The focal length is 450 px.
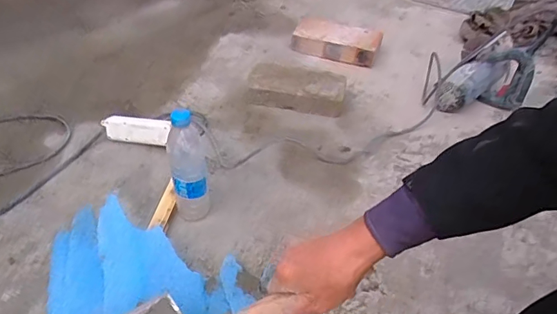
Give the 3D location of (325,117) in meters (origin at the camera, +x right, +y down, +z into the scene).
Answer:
(0.108, -0.089, 1.087)

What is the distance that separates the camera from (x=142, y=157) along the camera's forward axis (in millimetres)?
954

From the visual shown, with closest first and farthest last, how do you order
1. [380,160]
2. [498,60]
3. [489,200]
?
[489,200] < [380,160] < [498,60]

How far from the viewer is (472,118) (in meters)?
1.133

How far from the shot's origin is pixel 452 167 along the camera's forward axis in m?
0.450

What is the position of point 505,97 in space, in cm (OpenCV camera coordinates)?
(54.4, -14.0, 114.9)

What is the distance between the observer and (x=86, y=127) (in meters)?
0.989

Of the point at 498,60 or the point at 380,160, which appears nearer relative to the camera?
the point at 380,160

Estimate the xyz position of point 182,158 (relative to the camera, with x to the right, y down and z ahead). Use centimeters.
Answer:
(-15.6, 0.3, 73.2)

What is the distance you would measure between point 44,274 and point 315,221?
49.7cm

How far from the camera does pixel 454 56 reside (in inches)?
55.58

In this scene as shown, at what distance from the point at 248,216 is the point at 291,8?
0.932m

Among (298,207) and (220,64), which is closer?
(298,207)

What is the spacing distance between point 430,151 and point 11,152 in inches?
36.46

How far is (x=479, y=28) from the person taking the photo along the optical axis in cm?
136.9

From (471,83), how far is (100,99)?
86.7cm

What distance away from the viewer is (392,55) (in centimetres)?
126.9

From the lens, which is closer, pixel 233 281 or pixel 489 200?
pixel 489 200

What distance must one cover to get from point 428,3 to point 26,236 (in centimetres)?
138.6

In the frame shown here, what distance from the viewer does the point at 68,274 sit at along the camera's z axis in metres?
0.697

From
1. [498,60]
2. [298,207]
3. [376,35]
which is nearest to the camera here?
[298,207]

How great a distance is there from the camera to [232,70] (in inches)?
48.79

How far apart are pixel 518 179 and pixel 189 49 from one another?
3.488 feet
